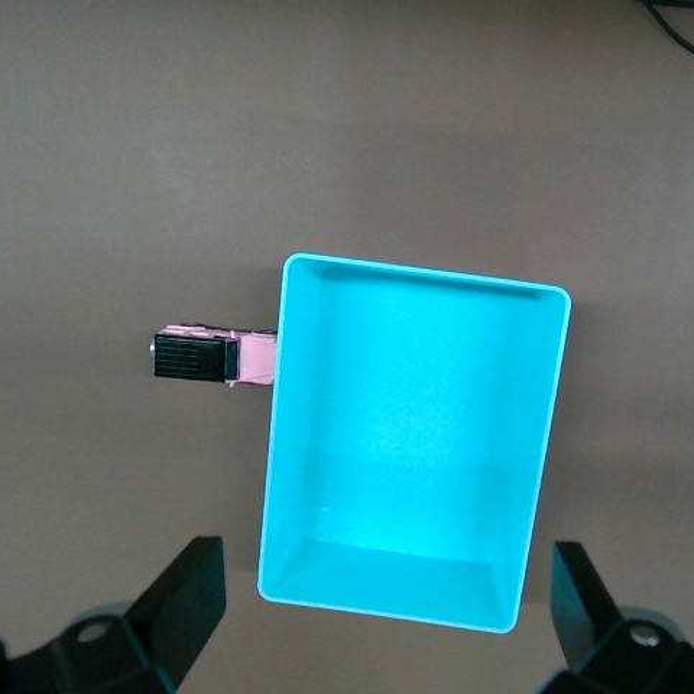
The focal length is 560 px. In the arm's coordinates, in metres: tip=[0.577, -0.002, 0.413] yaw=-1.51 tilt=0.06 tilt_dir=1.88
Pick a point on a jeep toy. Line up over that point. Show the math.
Jeep toy: at (211, 356)
Going straight down, the gripper lands at: (437, 355)
Error right in the picture ≈ -0.215 m
Error up in the picture ≈ 0.006 m
Picture right, in the arm's axes = (cos(yaw), sin(yaw)) = (cos(-1.51), sin(-1.51)) = (0.061, -0.998)
Picture up, in the arm's axes = (-sin(yaw), cos(yaw)) = (0.998, 0.061)
Move = error right · picture right + error up · picture up = -0.215 · (0.061, -0.998) + 0.006 · (0.998, 0.061) = (-0.007, 0.215) m
New position = tip + move = (0.577, -0.002) + (-0.007, 0.215) = (0.570, 0.213) m
Distance to move = √((-0.007)² + 0.215²) = 0.215 m
Already lined up (within 0.02 m)? 0.215 ≥ 0.02, so no
